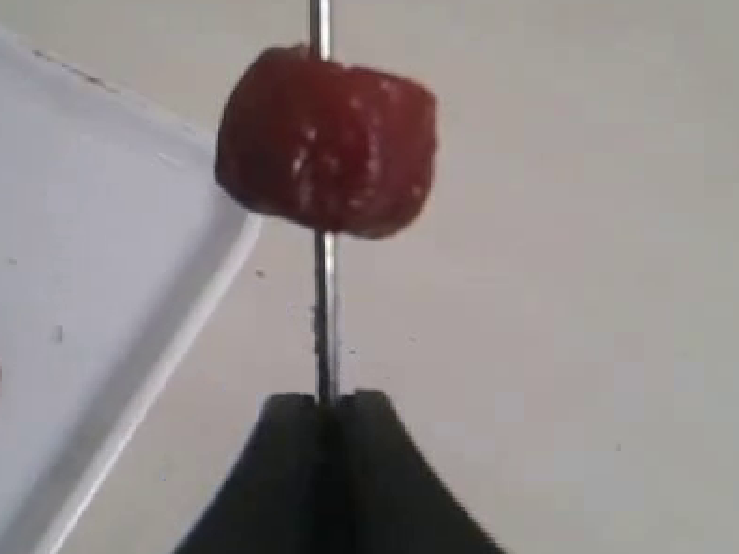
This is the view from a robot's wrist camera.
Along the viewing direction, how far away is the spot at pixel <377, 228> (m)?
0.10 metres
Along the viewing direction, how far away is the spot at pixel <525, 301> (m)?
0.32 metres
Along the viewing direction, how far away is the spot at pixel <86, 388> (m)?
0.30 metres
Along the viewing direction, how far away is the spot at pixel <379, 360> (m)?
0.31 metres
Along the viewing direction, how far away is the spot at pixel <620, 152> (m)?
0.34 metres
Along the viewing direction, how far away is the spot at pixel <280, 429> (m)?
0.10 metres
